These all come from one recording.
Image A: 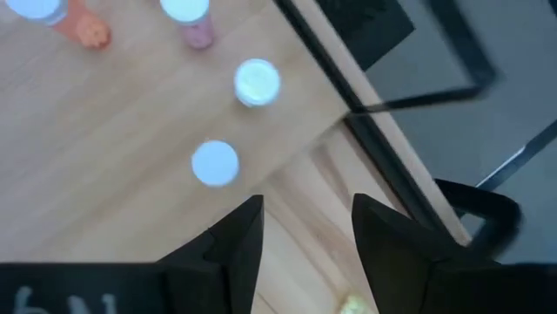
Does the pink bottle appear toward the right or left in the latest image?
Left.
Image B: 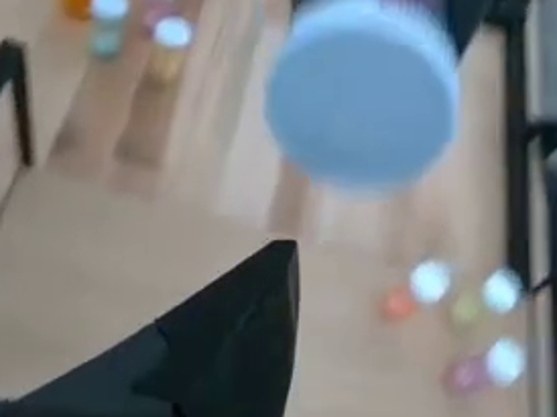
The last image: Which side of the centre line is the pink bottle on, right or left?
Right.
